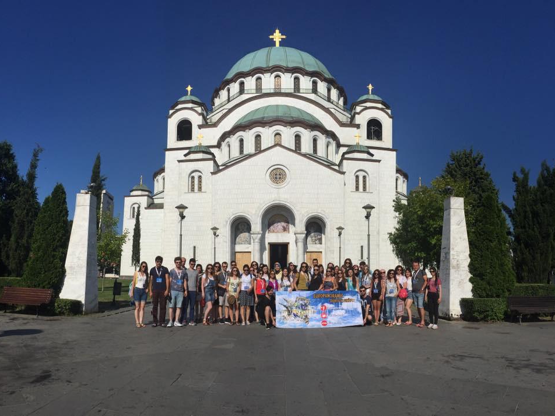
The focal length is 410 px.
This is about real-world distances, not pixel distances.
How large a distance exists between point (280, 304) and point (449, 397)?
6359 mm

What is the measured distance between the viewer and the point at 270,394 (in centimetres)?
518

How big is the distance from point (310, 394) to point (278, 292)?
19.7 feet

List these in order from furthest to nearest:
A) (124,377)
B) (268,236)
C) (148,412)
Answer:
(268,236) > (124,377) > (148,412)

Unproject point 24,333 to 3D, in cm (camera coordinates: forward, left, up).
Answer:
(916, 565, -280)

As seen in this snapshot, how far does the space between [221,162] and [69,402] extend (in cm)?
3065

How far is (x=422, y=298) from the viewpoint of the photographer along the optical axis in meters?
11.4

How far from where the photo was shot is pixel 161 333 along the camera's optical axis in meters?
9.69

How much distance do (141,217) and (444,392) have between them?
38382 millimetres

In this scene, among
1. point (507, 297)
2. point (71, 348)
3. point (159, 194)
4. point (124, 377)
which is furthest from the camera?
point (159, 194)

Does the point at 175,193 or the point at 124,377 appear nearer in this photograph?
the point at 124,377

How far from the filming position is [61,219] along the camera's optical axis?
13.5 metres

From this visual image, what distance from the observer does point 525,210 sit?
16.9 metres

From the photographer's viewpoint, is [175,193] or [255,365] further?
[175,193]

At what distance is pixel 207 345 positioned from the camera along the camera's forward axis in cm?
827

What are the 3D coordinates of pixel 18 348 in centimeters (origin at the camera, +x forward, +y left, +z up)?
(756, 476, -259)

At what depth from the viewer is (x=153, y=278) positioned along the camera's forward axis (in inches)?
422

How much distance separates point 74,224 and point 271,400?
34.5 feet

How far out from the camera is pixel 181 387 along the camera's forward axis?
541 centimetres

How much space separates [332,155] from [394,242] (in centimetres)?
921

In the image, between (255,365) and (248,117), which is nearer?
(255,365)

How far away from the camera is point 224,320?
11704 mm

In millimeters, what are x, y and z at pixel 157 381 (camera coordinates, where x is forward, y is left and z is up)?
(5645, 1653, -2388)
